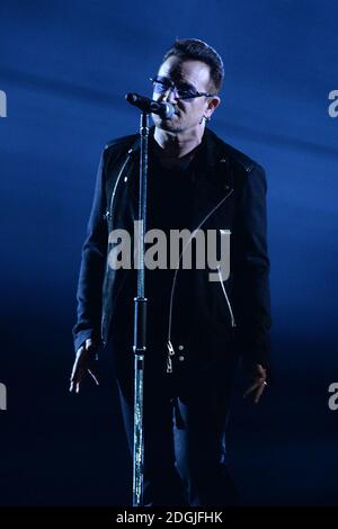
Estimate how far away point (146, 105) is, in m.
5.61
